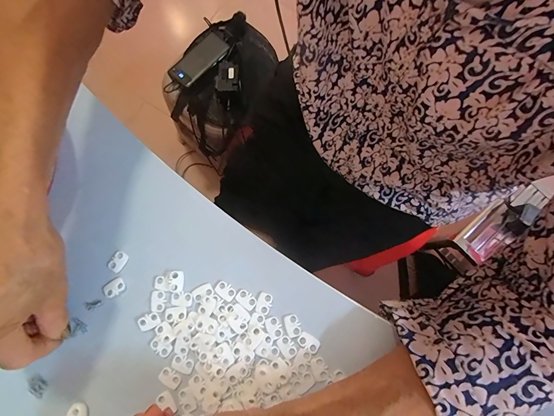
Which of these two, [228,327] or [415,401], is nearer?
[415,401]

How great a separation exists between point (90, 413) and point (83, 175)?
0.204m

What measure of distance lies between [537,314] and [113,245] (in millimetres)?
337

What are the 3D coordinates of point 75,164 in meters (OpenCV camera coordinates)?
(-0.190, -0.041, 0.286)

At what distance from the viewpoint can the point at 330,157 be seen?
373 millimetres

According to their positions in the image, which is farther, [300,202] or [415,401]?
[300,202]

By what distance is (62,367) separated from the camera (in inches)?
10.09

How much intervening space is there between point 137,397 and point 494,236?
87.3 centimetres

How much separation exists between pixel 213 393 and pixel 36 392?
0.484ft

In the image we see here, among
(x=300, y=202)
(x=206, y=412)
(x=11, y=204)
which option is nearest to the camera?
(x=11, y=204)

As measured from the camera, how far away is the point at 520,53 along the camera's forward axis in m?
0.182

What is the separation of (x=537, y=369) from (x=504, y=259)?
0.105 m

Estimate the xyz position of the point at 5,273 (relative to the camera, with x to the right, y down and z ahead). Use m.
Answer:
(-0.164, 0.039, 0.184)

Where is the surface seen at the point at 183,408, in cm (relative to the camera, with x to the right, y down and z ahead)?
(-7.6, 16.4, 24.9)

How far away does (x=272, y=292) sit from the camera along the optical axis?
0.872ft

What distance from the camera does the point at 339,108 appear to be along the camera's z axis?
1.117 feet

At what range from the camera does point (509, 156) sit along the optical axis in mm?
264

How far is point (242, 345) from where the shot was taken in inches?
10.03

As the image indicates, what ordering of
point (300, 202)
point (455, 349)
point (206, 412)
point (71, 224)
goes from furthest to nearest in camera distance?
point (300, 202) > point (71, 224) > point (206, 412) > point (455, 349)

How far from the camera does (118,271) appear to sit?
271mm

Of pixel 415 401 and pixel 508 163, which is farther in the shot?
pixel 508 163

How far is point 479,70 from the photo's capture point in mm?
205

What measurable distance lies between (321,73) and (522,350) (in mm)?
274
